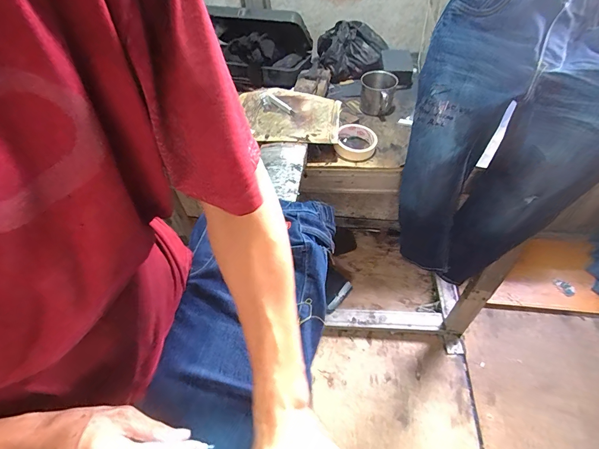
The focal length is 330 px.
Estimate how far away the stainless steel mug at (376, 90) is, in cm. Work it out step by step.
Endpoints: (379, 70), (379, 116)
Physical size ~ 11.1 cm
Size in the image = 116 - 70 = 46 px
Depth = focal length * physical size / size in the image = 330 * 11.1 / 46 = 79.6 cm
